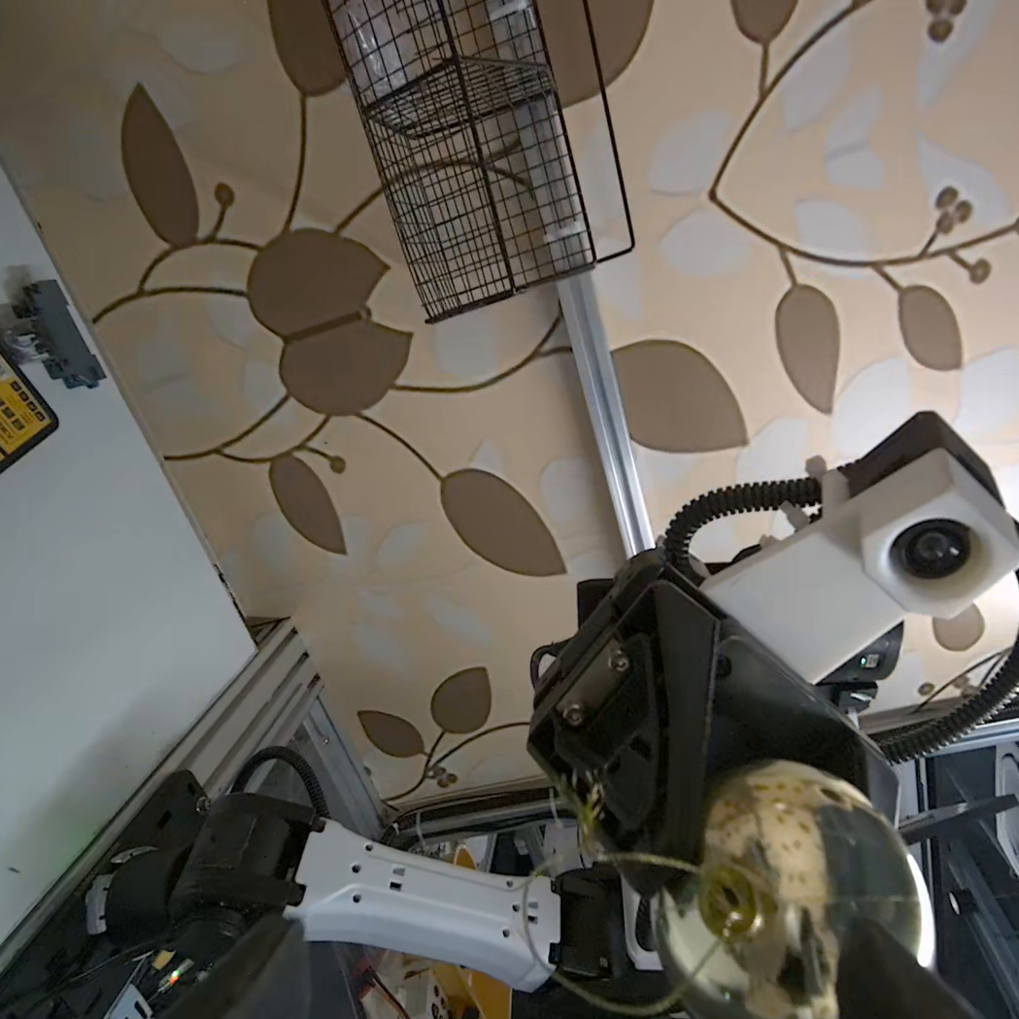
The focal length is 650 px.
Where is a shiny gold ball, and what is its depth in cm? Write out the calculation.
Location: (805, 864)
Endpoints: (691, 1013), (882, 816)
Size in the image = √((882 − 691)² + (1013 − 816)²) = 274 px
Physical size ≈ 5.6 cm
Depth = focal length × physical size / size in the image = 650 × 5.6 / 274 = 13.3 cm
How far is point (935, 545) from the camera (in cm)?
18.5
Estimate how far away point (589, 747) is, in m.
0.198
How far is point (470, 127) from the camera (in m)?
0.500
